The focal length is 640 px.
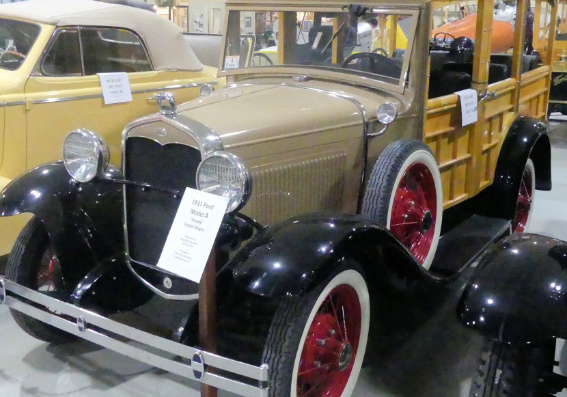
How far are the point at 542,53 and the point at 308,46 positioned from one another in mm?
2933

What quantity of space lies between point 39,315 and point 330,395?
4.08 feet

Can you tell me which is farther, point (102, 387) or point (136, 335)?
point (102, 387)

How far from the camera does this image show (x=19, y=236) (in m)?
3.08

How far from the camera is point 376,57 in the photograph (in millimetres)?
3548

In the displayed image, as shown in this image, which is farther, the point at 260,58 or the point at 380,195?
the point at 260,58

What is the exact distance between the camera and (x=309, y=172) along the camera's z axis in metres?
3.03

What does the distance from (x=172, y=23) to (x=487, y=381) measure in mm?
4455

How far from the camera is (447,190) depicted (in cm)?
391

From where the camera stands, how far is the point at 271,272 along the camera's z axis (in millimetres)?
2144

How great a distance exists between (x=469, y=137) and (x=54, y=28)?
2.93 metres

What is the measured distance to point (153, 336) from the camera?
2300mm

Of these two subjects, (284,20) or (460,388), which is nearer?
(460,388)

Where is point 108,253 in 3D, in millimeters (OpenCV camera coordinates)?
(-842, 267, 3067)

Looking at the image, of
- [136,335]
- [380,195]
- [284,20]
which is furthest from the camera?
[284,20]

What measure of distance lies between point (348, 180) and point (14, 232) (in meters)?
2.07

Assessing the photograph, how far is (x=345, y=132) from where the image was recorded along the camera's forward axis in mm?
3134

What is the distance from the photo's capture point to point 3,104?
4.15 meters

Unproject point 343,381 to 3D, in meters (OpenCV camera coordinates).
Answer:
(0.25, 0.77, 2.65)

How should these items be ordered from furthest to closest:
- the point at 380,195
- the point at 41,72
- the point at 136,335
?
the point at 41,72 → the point at 380,195 → the point at 136,335

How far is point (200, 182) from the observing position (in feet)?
7.71

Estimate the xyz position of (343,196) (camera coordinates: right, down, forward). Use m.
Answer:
(0.30, -0.01, 3.24)

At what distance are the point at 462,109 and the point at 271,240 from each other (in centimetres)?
193
